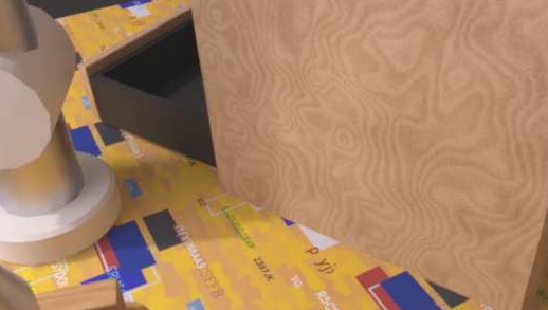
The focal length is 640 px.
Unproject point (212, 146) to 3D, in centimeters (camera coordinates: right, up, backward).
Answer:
(-6.1, 0.8, -64.0)

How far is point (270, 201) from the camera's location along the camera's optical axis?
1.981 feet

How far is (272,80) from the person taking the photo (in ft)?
1.688

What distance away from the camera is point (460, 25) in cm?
38.8

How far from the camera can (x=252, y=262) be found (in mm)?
563

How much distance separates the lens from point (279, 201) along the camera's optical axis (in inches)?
23.42

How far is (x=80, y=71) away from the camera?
0.705 metres

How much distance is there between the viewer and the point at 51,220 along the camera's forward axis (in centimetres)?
57.3

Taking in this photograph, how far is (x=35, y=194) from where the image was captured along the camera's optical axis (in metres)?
0.564

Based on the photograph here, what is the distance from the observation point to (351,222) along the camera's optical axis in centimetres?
55.0

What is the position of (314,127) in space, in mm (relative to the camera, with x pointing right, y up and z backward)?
(33, 22, -514)

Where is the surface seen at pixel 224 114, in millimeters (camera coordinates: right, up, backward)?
(-43, 35, -574)
